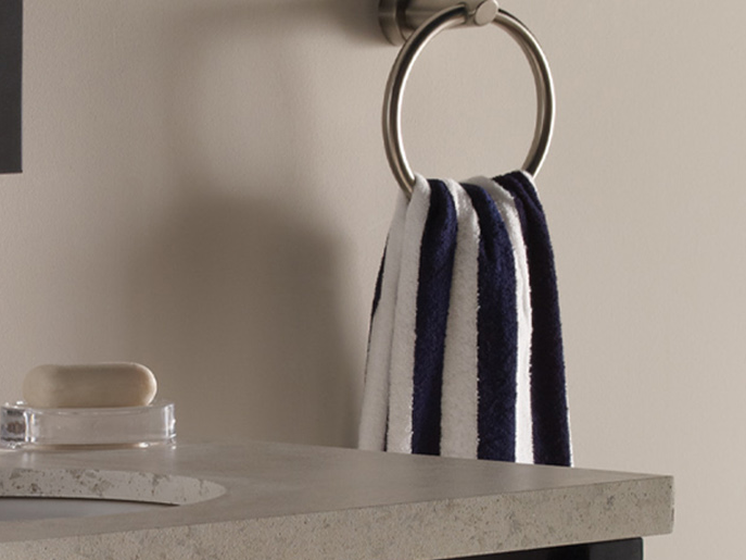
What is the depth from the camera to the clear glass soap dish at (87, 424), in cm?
412.4
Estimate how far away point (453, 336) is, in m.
4.362
